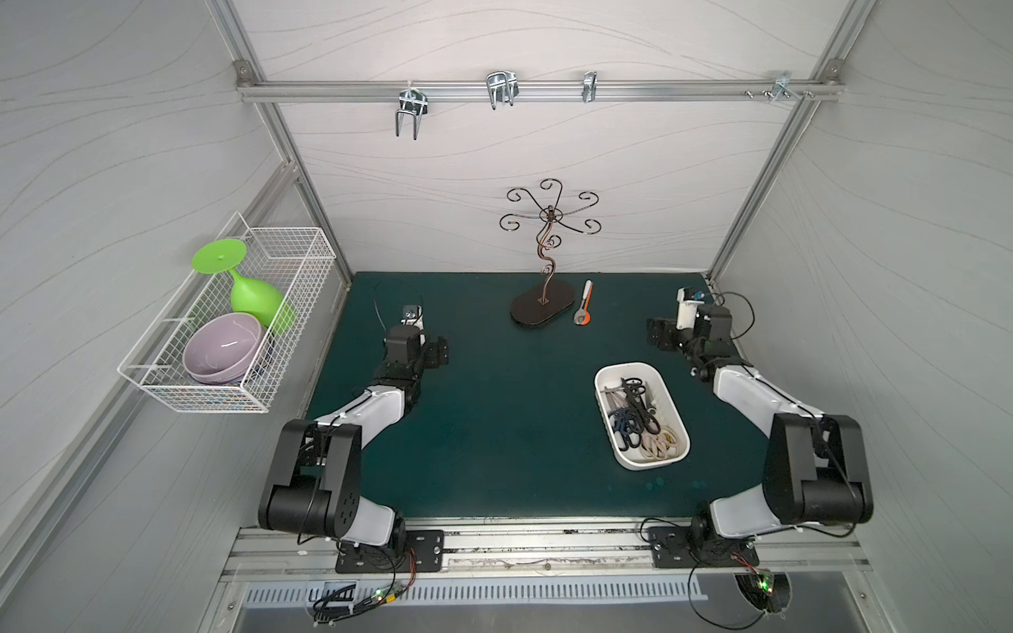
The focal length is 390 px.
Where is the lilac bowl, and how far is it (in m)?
(230, 341), 0.645 m
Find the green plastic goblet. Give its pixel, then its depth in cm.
(250, 295), 64.6 cm
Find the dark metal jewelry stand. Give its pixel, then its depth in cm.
(550, 217), 92.3 cm
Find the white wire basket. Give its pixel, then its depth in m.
(289, 261), 0.822 m
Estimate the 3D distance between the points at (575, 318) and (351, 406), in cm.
72.2
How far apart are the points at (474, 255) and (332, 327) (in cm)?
48.4
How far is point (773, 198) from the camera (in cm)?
100.8
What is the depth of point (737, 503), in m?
0.60
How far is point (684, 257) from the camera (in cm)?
121.6
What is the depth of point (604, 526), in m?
0.79
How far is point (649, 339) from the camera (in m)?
0.87
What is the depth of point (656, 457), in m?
0.85
